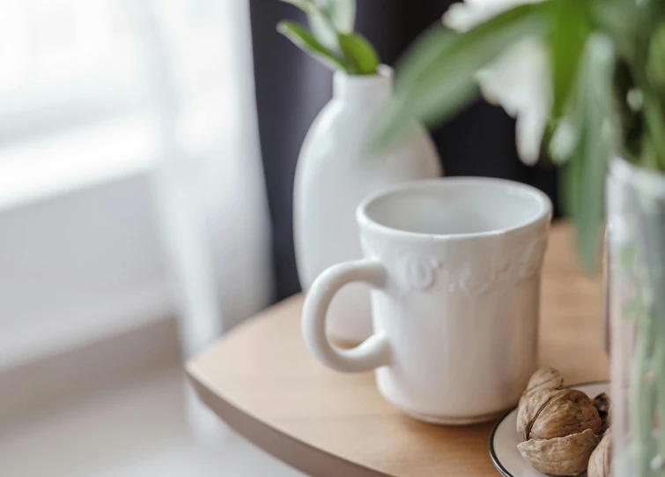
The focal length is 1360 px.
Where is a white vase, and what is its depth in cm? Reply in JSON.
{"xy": [346, 188], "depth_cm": 72.5}
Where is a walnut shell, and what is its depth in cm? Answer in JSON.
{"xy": [560, 453], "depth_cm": 57.4}
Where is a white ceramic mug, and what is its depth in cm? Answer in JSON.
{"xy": [443, 295], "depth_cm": 61.9}
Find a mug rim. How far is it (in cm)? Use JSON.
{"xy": [442, 182], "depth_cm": 69.8}
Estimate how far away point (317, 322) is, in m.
0.62
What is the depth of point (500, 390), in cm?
63.6
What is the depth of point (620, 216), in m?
0.50
